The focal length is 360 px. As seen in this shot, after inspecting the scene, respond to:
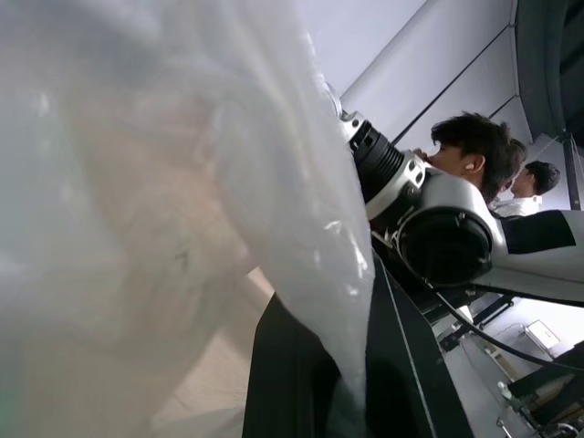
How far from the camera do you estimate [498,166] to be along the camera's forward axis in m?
0.93

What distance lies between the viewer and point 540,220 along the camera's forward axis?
0.912 feet

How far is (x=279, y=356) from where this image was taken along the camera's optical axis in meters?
0.06

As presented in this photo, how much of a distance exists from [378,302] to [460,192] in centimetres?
21.3

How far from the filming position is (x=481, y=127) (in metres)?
0.94

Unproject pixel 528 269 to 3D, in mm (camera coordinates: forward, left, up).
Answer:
(259, -171, -36)

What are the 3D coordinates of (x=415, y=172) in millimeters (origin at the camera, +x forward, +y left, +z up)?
(265, -90, 36)

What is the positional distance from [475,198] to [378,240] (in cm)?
7.8

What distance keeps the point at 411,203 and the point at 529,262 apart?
0.10m

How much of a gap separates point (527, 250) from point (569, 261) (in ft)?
0.09

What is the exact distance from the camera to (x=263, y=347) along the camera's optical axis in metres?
0.07

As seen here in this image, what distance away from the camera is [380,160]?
25.3 cm

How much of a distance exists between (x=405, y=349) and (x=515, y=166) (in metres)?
1.07

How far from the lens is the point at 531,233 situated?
0.27 m

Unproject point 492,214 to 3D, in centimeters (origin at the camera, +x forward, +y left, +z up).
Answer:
(28.5, -15.8, 0.5)

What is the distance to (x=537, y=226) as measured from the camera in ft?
0.90

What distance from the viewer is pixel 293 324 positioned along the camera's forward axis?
6.9cm
